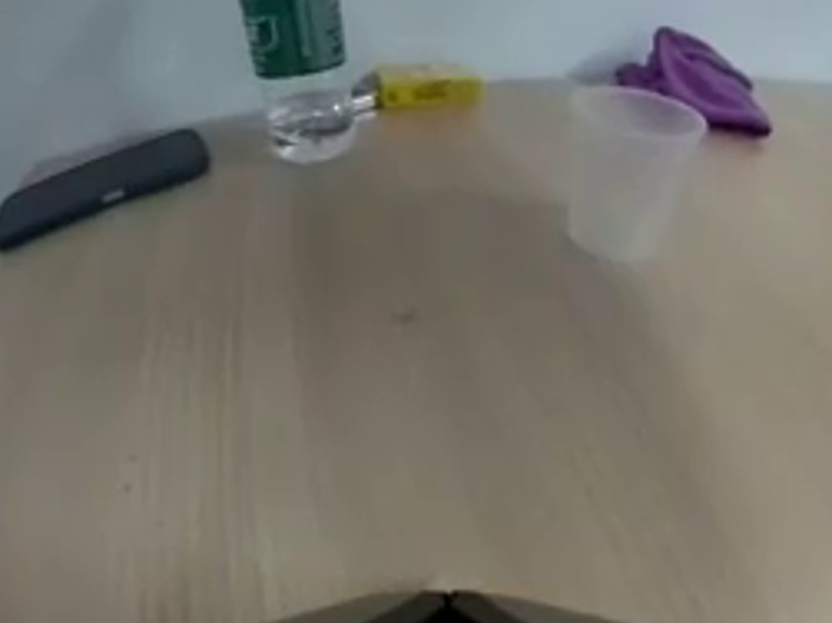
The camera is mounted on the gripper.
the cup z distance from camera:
23.1 cm
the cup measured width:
5.6 cm
